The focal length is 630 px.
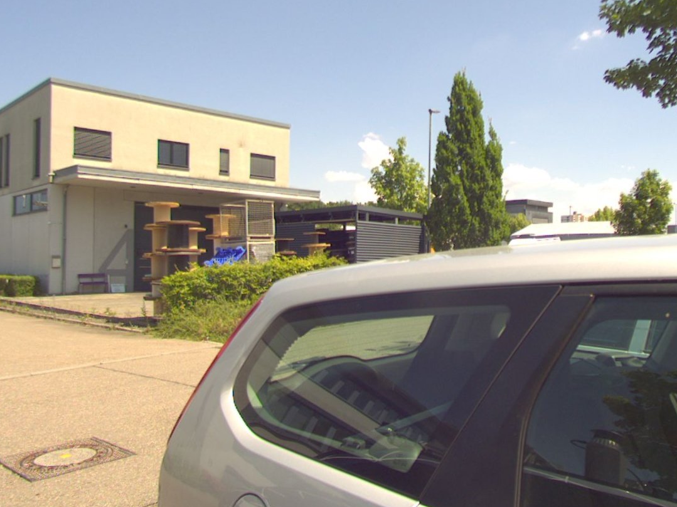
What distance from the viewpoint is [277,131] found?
1388 inches

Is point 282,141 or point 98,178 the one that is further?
point 282,141

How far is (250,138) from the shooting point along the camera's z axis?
3407cm

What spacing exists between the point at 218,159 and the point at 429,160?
1099cm

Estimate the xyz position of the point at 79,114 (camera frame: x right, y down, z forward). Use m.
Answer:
(-11.39, -5.95, 28.42)

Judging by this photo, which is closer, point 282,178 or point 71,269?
point 71,269

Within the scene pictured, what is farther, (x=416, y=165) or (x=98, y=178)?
(x=416, y=165)

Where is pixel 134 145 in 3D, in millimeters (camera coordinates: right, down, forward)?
(-9521, -4911, 29973)

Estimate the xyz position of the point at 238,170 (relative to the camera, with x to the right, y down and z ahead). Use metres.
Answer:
(-5.27, -4.30, 33.53)

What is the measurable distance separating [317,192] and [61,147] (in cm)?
1217

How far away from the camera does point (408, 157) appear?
35.4 metres

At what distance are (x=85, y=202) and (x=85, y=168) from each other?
146 cm

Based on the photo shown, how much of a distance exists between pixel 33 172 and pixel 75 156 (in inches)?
104

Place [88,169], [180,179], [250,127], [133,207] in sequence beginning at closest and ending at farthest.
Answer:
[88,169]
[180,179]
[133,207]
[250,127]

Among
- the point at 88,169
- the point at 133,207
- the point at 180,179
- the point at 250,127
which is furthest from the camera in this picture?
the point at 250,127

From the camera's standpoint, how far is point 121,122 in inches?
1166

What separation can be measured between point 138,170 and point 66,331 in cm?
1620

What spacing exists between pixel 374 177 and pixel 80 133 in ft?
49.5

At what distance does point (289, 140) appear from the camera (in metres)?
35.8

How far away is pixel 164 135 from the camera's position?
3094 centimetres

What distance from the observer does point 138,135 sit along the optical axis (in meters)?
30.1

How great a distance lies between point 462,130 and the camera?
26768 mm

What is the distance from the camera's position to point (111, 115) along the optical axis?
29.3 m
